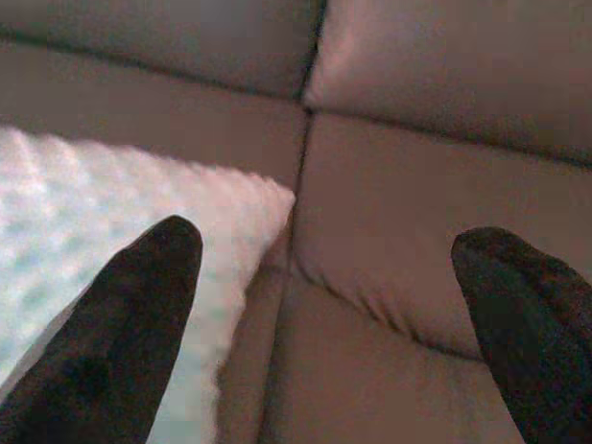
How far away does the spot at pixel (289, 231) sit from the point where this was shot?
Answer:
about 0.358 m
Is the spot at pixel (252, 124) nearer to the camera than the spot at pixel (75, 117), or the other way round?
Answer:
the spot at pixel (75, 117)
Distance from the spot at pixel (289, 231) to the spot at pixel (252, 124)?
Answer:
about 0.165 m
What depth would a depth sensor at the camera report for the spot at pixel (425, 201)?
Answer:
about 0.402 m
How far is the spot at pixel (584, 102) from me, looking through this camera?
Answer:
about 0.473 m
What distance is the spot at pixel (294, 40) from the camera at?
Answer:
about 0.490 m
